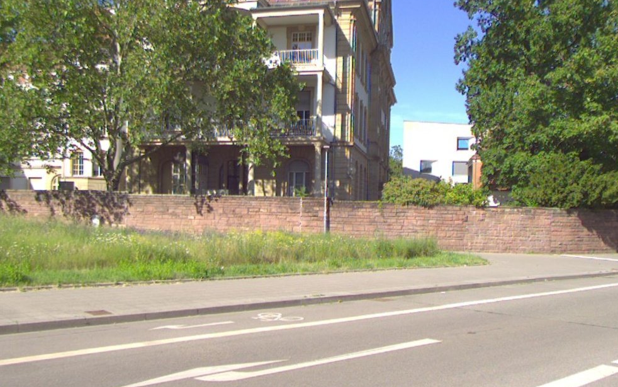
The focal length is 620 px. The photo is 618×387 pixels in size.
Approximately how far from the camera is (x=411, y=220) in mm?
30486

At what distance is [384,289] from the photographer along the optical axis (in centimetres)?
1389

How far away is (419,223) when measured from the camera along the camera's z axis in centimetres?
3055

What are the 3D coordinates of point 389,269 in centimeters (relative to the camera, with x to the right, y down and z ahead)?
(227, 210, 1799)

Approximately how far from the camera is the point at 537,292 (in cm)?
1508

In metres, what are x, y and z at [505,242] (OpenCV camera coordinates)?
(9.66, 2.40, 31.61)

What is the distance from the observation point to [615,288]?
16448 millimetres

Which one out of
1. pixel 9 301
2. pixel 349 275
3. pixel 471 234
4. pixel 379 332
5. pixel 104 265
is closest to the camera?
pixel 379 332

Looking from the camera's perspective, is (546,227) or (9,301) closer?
(9,301)

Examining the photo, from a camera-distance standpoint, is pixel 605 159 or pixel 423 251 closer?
pixel 423 251

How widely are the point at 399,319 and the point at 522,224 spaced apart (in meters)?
23.6

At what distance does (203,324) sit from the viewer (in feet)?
30.1

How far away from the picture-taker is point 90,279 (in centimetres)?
1214

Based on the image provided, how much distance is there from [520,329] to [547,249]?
24727 mm

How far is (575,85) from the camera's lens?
3545 cm

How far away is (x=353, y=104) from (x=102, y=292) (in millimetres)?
33326

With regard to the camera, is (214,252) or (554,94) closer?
(214,252)

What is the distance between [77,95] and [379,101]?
2871cm

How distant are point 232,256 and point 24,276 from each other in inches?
251

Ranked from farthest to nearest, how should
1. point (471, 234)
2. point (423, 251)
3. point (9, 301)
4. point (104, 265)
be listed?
1. point (471, 234)
2. point (423, 251)
3. point (104, 265)
4. point (9, 301)

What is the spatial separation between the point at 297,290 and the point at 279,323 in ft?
10.7

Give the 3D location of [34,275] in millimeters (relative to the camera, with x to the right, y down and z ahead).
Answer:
(-5433, 1544, 11967)

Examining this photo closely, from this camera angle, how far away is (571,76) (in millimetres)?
33720
